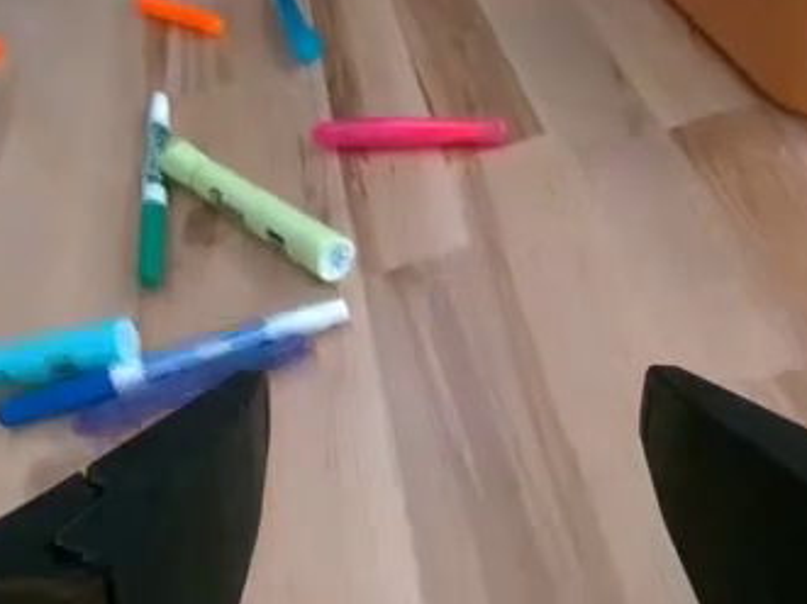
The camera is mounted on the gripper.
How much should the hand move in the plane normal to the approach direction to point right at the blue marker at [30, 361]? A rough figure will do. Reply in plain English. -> To line the gripper up with the blue marker at [30, 361] in its own frame, it should move 148 mm left and 85 mm down.
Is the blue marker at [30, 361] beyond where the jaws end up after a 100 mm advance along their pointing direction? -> yep
